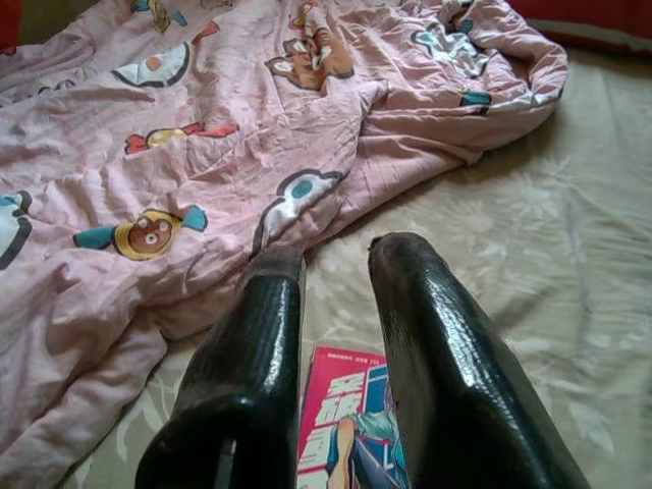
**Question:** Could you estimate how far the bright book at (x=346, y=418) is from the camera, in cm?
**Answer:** 29.5 cm

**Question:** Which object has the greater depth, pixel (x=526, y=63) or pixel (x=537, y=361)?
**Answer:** pixel (x=526, y=63)

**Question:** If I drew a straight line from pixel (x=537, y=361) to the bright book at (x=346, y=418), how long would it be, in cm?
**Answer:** 17.0 cm

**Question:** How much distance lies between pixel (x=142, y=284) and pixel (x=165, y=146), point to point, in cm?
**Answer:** 20.4 cm

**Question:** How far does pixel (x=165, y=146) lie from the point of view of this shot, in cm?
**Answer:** 44.9 cm

